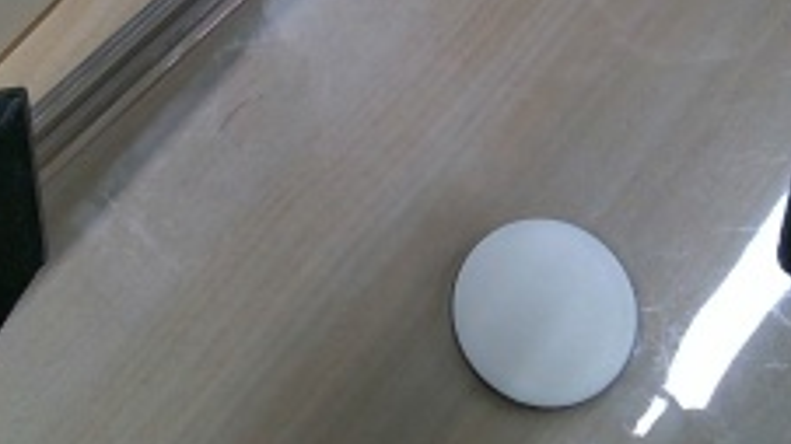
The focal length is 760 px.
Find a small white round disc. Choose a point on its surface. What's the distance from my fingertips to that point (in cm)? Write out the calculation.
Where the fingertips would meet: pixel (428, 129), depth: about 11.2 cm
Small white round disc: pixel (544, 312), depth: about 14.7 cm
Forward = object depth - fingertip depth = 14.7 - 11.2 = 3.5 cm
Right of the fingertips: about 2.6 cm
Down from the fingertips: about 3.6 cm
Total distance = sqrt(forward^2 + right^2 + down^2) = sqrt(3.5^2 + 2.6^2 + 3.6^2) = 5.7 cm
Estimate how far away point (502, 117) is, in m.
0.163
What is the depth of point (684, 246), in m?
0.155
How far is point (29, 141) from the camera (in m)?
0.088
